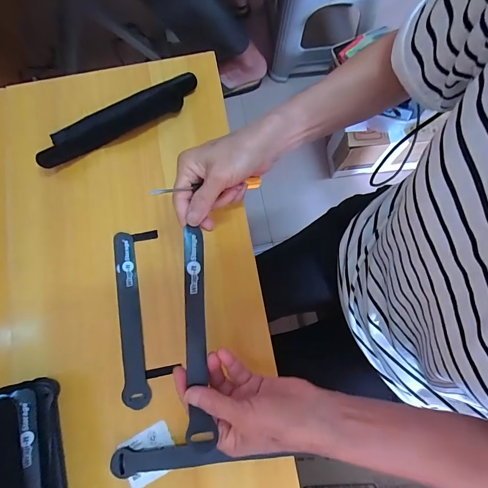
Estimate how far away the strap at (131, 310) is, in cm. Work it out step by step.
Edge pixels: (128, 233), (138, 409)
Real span: about 20.9 cm
Span in the image = sqrt((138 - 128)^2 + (409 - 233)^2) = 176 px
Focal length: about 310 px
Distance from the camera = focal length * real span / span in the image = 310 * 20.9 / 176 = 36.8 cm
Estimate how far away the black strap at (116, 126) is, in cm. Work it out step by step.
Edge pixels: (35, 158), (197, 83)
Real span: about 23.2 cm
Span in the image = sqrt((197 - 35)^2 + (158 - 83)^2) = 179 px
Distance from the camera = focal length * real span / span in the image = 310 * 23.2 / 179 = 40.2 cm
